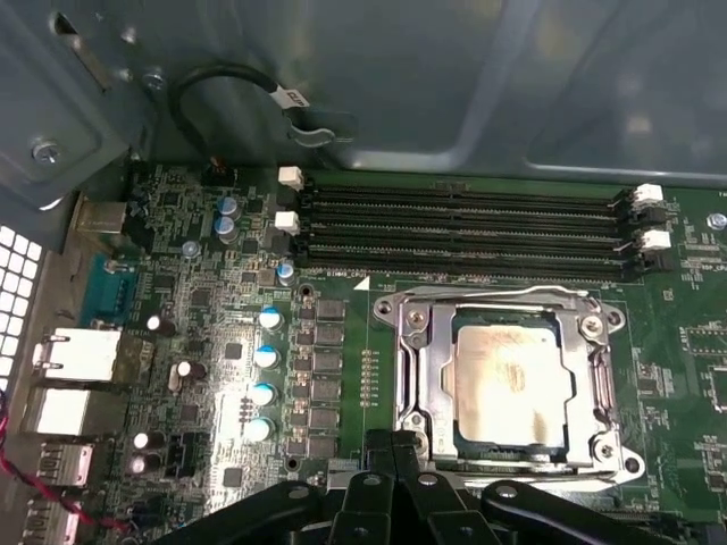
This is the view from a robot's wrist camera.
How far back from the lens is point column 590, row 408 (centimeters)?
16.7
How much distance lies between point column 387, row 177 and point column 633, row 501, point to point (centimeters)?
15.8
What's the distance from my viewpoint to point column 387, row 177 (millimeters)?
200
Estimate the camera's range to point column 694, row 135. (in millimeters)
171
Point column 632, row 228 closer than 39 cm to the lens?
Yep.
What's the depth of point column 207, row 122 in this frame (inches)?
6.8
